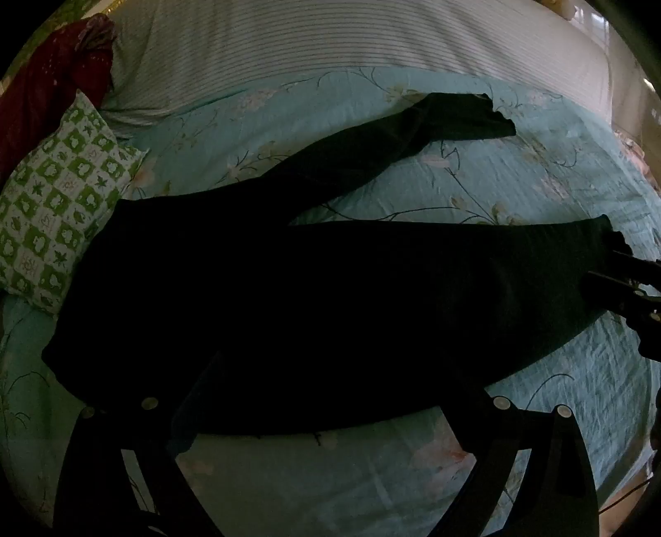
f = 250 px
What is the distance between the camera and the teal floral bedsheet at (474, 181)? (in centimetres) 22.6 centimetres
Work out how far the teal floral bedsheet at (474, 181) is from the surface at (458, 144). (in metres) 0.077 metres
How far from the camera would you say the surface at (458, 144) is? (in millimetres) 262 millimetres
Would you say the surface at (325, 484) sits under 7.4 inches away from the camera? Yes
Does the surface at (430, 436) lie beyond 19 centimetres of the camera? No
